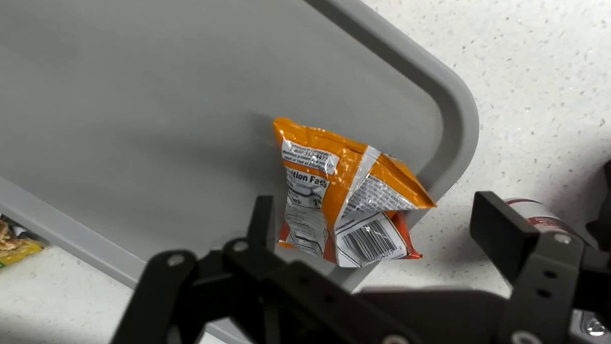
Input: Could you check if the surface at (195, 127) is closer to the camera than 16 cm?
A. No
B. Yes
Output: A. No
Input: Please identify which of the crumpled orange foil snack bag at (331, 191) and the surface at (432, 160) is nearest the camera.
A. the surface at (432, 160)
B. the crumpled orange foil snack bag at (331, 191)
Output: B. the crumpled orange foil snack bag at (331, 191)
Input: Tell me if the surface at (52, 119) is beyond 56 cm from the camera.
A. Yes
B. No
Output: B. No
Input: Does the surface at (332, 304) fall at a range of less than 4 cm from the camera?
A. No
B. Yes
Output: A. No
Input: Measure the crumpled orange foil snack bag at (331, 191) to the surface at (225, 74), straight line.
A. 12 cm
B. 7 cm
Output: A. 12 cm
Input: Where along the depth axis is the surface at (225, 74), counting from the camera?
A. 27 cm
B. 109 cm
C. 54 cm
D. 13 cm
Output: A. 27 cm
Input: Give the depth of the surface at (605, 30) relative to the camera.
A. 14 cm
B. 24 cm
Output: B. 24 cm
